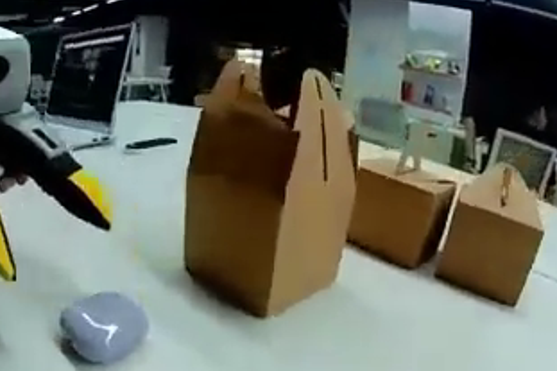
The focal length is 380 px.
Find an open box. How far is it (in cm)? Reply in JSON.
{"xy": [267, 208], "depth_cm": 24.0}
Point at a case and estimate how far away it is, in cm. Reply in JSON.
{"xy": [104, 327], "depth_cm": 20.8}
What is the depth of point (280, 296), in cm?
26.7
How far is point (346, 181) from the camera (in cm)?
27.8
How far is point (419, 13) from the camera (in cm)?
324.3
